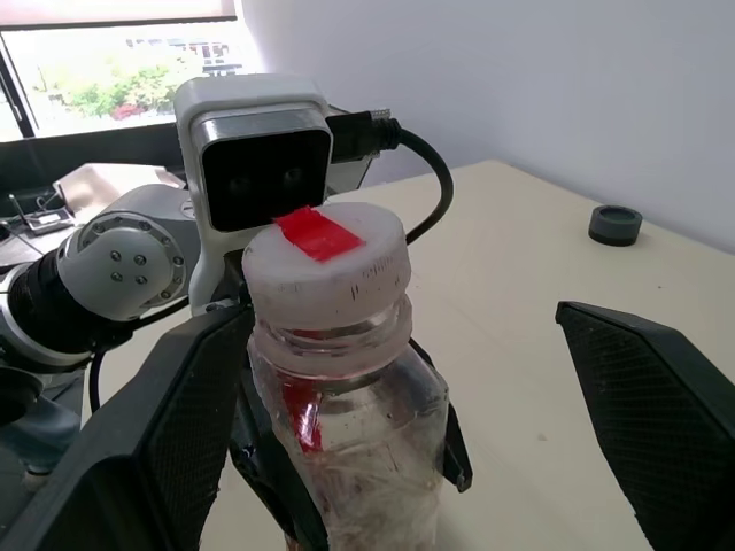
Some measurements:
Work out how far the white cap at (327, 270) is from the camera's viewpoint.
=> The white cap at (327, 270) sits about 95mm away.
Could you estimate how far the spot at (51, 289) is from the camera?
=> 254mm.
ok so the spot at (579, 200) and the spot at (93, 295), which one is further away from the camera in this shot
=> The farther one is the spot at (579, 200).
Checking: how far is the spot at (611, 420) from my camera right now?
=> It's 83mm away.
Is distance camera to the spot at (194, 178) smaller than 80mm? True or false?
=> false
